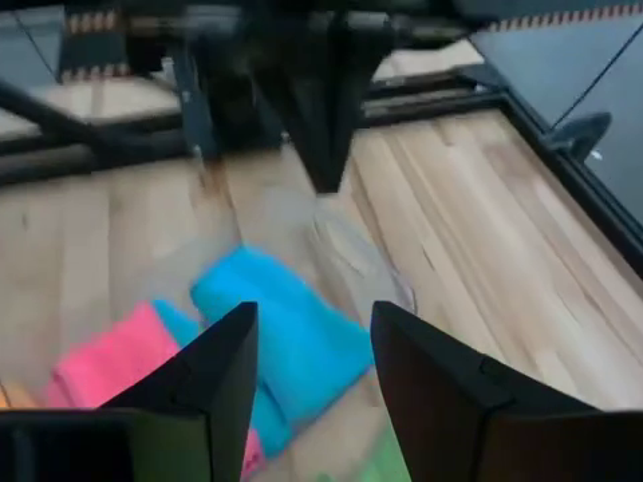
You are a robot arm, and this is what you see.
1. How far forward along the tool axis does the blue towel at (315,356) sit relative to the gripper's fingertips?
About 186 mm.
